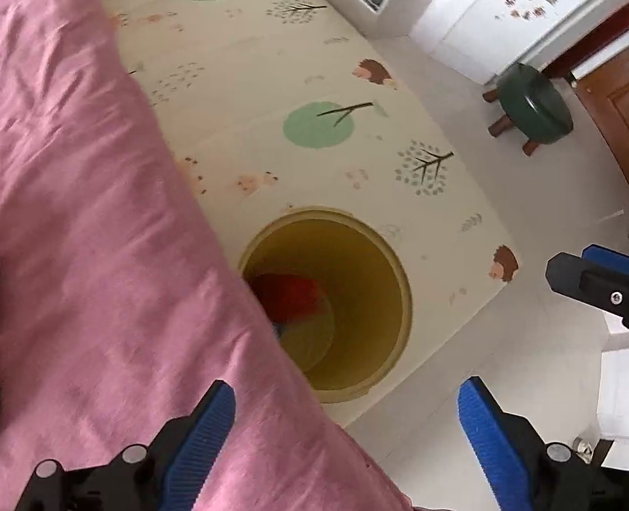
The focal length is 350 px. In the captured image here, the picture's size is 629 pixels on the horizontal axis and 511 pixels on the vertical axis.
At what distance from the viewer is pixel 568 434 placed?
0.893 m

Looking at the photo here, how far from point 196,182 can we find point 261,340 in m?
0.636

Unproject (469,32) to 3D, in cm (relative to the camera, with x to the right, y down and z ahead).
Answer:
(54.3, -85.5, 99.2)

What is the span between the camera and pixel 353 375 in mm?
526

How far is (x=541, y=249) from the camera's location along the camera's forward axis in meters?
1.058

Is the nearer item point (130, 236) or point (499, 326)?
point (130, 236)

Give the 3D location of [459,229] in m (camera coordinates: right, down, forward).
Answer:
(0.418, -0.082, 0.941)

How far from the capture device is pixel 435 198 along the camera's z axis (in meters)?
0.947

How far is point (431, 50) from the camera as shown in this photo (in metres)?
1.152

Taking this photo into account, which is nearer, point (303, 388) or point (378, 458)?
point (303, 388)

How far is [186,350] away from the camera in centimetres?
20.4

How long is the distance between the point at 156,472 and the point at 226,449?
0.142 m

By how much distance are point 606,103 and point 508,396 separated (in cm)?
199.4

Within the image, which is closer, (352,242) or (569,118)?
(352,242)

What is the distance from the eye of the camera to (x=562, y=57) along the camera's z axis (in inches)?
56.35

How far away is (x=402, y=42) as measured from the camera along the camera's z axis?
1.160 metres

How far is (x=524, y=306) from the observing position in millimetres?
962

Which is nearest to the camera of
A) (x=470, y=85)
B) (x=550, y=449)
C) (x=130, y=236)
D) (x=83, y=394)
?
(x=550, y=449)

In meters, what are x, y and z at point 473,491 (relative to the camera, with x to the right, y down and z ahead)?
(0.455, 0.682, 0.753)

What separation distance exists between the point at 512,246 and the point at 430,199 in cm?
33.8

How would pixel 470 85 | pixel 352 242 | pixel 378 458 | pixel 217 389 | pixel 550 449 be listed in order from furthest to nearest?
pixel 470 85, pixel 378 458, pixel 352 242, pixel 217 389, pixel 550 449

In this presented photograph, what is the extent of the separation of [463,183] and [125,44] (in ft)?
3.859

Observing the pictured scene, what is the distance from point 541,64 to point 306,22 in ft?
3.460
